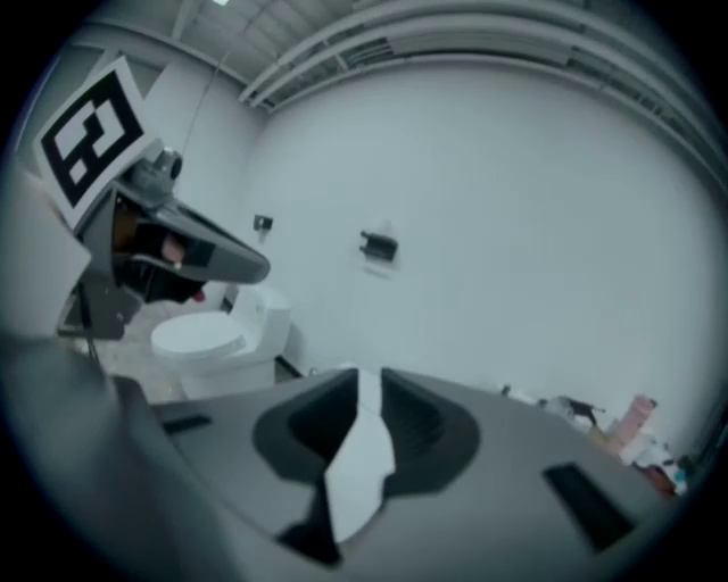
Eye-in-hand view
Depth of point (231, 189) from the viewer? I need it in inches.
66.8 inches
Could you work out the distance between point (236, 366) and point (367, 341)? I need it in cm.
75.4 centimeters
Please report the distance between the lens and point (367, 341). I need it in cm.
90.2 centimeters
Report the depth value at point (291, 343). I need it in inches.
46.6 inches
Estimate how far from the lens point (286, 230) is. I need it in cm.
123.6 centimeters
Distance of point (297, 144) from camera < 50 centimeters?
no
